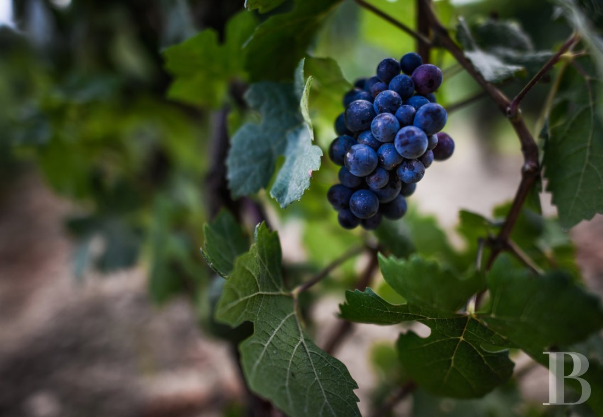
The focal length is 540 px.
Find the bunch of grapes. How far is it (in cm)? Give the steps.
Location: (387, 140)
Endpoints: (353, 227), (418, 56)
Size in pixels = √((418 − 353)² + (227 − 56)²) = 183 px
Real size ≈ 11.3 cm
Depth = focal length × real size / size in pixels = 540 × 11.3 / 183 = 33.3 cm
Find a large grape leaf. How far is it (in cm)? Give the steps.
Location: (440, 349)
Endpoints: (346, 299), (505, 380)
Size in pixels = √((505 − 346)² + (380 − 299)²) = 178 px
Real size ≈ 11.6 cm
Depth = focal length × real size / size in pixels = 540 × 11.6 / 178 = 35.2 cm
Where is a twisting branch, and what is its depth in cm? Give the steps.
Location: (541, 74)
Endpoints: (508, 115), (576, 34)
Size in pixels = √((576 − 508)² + (115 − 34)²) = 106 px
Real size ≈ 6.6 cm
Depth = focal length × real size / size in pixels = 540 × 6.6 / 106 = 33.6 cm
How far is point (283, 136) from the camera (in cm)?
39.6
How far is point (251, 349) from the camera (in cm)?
32.8
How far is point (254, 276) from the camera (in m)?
0.34
